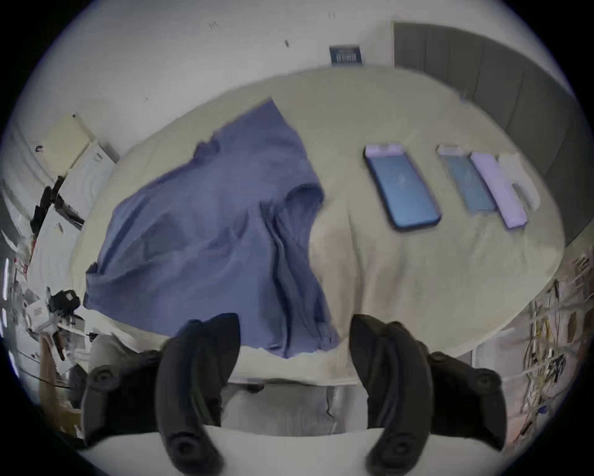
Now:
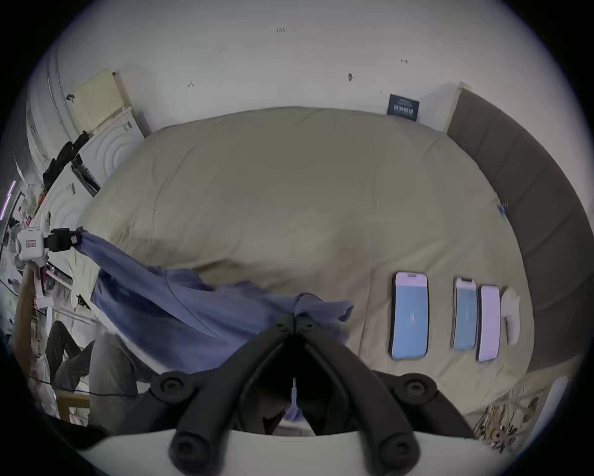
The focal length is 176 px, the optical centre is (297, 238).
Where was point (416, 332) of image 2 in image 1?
[415, 196]
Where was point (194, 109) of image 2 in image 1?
[153, 121]
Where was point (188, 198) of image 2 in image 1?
[158, 176]
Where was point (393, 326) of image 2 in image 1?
[384, 193]
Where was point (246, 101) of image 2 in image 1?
[198, 96]
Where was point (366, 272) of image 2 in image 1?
[332, 156]
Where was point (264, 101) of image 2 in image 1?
[214, 91]
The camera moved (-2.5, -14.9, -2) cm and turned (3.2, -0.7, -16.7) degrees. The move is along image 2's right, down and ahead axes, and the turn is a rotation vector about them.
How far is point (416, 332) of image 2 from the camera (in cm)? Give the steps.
Same point in image 1: (415, 196)
Lens distortion: too large to triangulate
Depth by eye ≈ 21.4 cm
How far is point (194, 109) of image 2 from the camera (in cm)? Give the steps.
Same point in image 1: (153, 121)
Lens distortion: too large to triangulate
Depth by eye ≈ 84.8 cm
